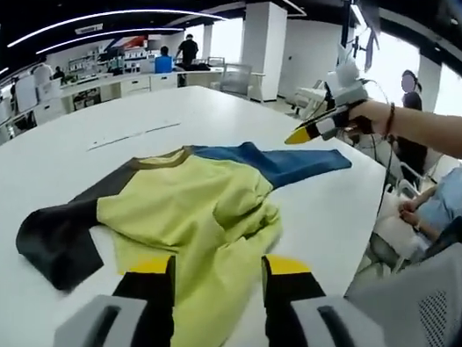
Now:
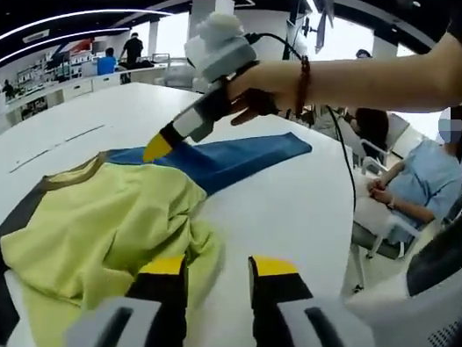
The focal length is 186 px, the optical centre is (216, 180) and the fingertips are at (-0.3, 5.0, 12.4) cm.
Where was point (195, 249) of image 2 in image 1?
[267, 219]
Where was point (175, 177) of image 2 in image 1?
[252, 171]
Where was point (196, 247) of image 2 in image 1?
[268, 218]
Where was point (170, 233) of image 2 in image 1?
[255, 205]
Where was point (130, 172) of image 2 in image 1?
[214, 164]
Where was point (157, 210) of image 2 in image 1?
[246, 190]
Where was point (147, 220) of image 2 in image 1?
[239, 196]
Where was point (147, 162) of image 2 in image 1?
[227, 159]
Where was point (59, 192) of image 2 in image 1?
[152, 172]
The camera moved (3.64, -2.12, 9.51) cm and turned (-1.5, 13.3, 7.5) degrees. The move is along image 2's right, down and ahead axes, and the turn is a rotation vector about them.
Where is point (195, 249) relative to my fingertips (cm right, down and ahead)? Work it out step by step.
Match in image 1: (267, 219)
Lens distortion: small
Without the rotation = (267, 219) rotated by (1.5, -13.3, -7.5) degrees = (227, 209)
Parallax in y = 209 − 249 = -40 px
Pixels from centre = 209 − 180 = 29 px
Depth = (focal length × move down − pixels from centre × move ahead) / parallax = (186 × (-2.12) − 29 × 9.51) / (-40) = (-394.32 − 275.79) / (-40) = -670.11 / (-40) = 16.8 cm
Right of the camera ≈ -2.0 cm
Down from the camera ≈ 6.6 cm
Offset = (right, down, depth) − fingertips = (-2.0, 6.6, 16.8) − (-0.3, 5.0, 12.4) = (-1.7, 1.6, 4.4) cm
Would the fingertips close on that exact spot? no
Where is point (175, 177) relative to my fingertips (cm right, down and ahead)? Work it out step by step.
Match in image 1: (252, 171)
Lens distortion: small
Without the rotation = (252, 171) rotated by (1.5, -13.3, -7.5) degrees = (207, 165)
Parallax in x = 207 − 175 = 32 px
Pixels from centre = 207 − 216 = -9 px
Depth = (focal length × move right − pixels from centre × move ahead) / parallax = (186 × 3.64 − (-9) × 9.51) / 32 = (677.04 − (-85.59)) / 32 = 762.63 / 32 = 23.8 cm
Right of the camera ≈ -5.4 cm
Down from the camera ≈ -0.4 cm
Offset = (right, down, depth) − fingertips = (-5.4, -0.4, 23.8) − (-0.3, 5.0, 12.4) = (-5.1, -5.4, 11.4) cm
Would the fingertips close on that exact spot? no
